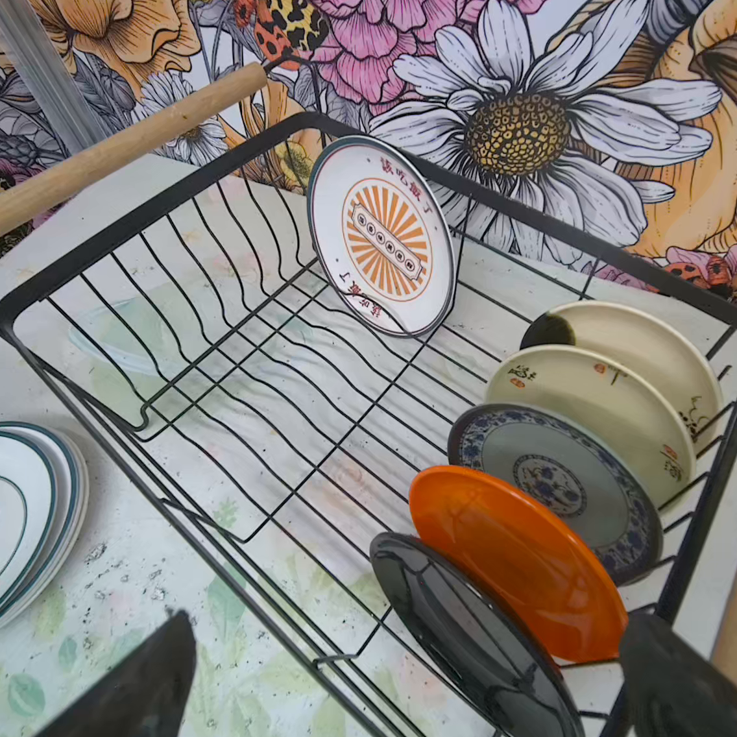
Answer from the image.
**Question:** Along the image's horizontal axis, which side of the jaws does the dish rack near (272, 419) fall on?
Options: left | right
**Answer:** left

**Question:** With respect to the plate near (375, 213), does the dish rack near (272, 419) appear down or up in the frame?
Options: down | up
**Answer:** down

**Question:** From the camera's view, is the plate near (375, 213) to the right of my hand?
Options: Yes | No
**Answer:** No

